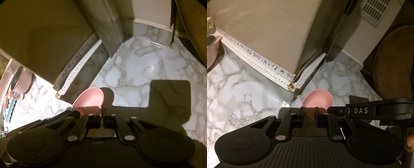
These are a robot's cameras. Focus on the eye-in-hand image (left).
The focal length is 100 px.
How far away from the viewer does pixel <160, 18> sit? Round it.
15 cm
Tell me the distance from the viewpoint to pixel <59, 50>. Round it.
15 cm
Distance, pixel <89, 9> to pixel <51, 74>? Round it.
14 cm
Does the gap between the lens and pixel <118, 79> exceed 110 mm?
yes
